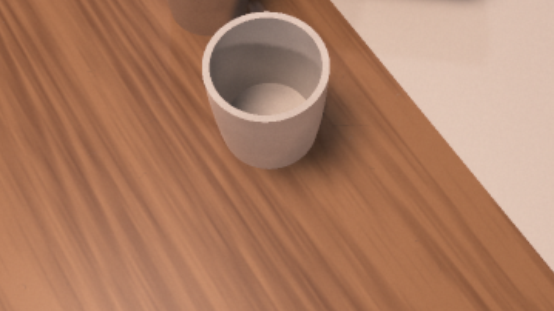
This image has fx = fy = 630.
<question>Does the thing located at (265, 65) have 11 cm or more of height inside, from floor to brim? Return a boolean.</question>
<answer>False</answer>
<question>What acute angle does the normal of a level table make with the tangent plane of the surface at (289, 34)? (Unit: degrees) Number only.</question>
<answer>1</answer>
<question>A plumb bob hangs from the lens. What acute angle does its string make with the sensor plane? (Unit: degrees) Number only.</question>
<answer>66</answer>
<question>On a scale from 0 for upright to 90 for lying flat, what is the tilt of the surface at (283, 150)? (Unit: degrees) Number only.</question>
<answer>4</answer>
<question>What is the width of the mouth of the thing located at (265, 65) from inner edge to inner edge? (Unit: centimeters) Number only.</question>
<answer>5</answer>
